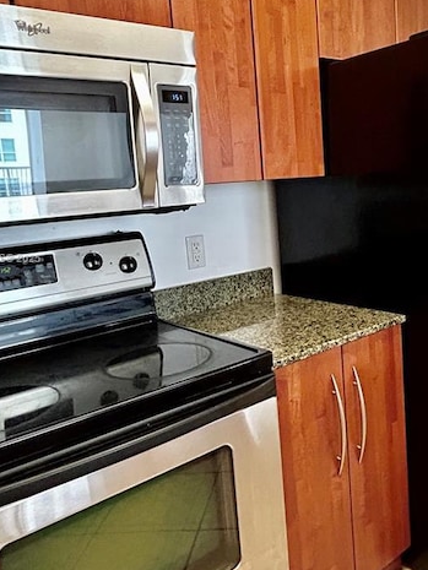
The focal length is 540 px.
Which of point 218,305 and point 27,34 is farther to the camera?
point 218,305

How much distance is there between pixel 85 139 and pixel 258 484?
36.3 inches

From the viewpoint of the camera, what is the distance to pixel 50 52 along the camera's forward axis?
1224 millimetres

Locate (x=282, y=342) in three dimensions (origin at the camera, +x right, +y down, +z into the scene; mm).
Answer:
(196, 159, 1515)

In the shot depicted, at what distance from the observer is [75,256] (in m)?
1.53

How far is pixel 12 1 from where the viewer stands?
122cm

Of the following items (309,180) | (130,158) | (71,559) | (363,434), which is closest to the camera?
(71,559)

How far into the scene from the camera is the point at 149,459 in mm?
1138

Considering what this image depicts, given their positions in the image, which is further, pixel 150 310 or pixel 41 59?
pixel 150 310

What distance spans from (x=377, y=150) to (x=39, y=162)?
3.27ft

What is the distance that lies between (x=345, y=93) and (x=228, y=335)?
2.87 ft

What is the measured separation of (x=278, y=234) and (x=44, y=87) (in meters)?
1.15

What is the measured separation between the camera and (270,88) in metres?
1.64

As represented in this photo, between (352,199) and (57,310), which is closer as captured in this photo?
(57,310)

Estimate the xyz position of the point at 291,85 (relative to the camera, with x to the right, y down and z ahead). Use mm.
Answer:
(249, -639, 1688)

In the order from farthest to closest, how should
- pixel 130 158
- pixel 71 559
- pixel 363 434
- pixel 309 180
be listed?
1. pixel 309 180
2. pixel 363 434
3. pixel 130 158
4. pixel 71 559

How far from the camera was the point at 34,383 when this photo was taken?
1.27 m

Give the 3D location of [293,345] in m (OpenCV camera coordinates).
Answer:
(0.22, 0.16, 1.48)

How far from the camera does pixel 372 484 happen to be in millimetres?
1670

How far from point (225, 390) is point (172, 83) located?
0.78 meters

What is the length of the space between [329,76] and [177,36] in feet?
2.04

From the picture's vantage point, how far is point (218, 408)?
4.05 ft

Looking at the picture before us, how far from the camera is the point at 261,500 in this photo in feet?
4.40
